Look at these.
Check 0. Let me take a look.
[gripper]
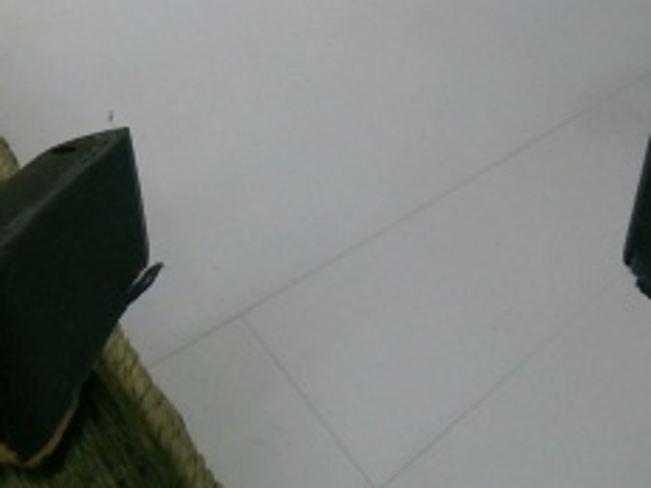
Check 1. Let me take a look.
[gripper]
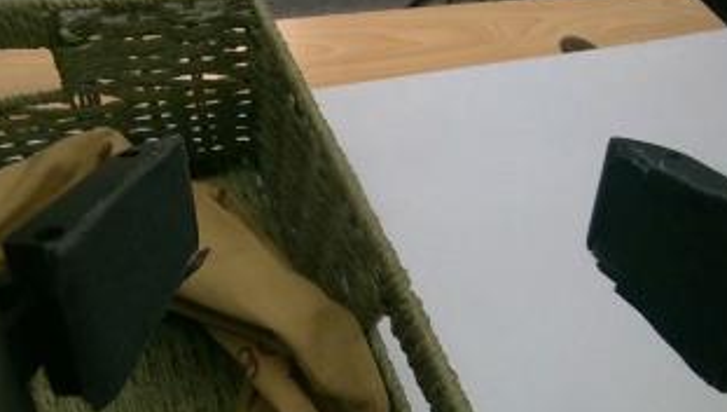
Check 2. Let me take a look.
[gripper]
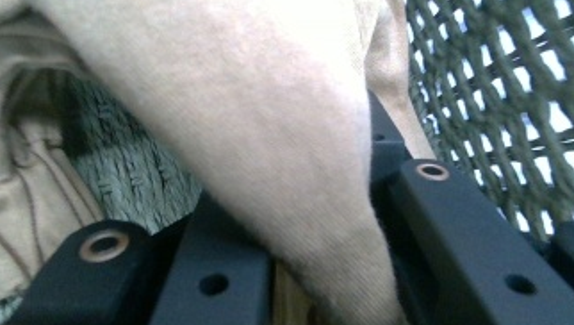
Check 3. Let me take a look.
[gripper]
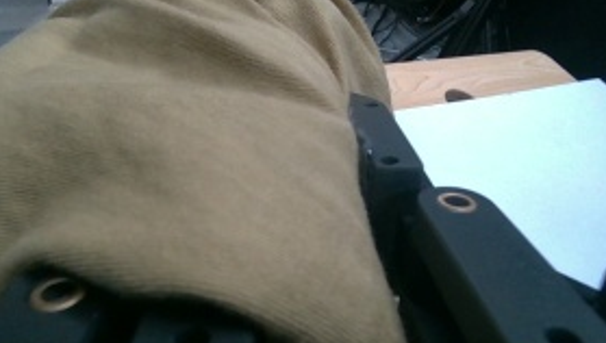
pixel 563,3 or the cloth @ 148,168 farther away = pixel 563,3
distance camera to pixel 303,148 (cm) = 8
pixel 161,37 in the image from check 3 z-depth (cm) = 9
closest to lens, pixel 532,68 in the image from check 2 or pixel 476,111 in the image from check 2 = pixel 532,68 in the image from check 2
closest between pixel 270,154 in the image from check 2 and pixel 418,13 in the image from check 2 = pixel 270,154 in the image from check 2
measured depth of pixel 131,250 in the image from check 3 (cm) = 6
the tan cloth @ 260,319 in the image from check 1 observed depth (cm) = 17
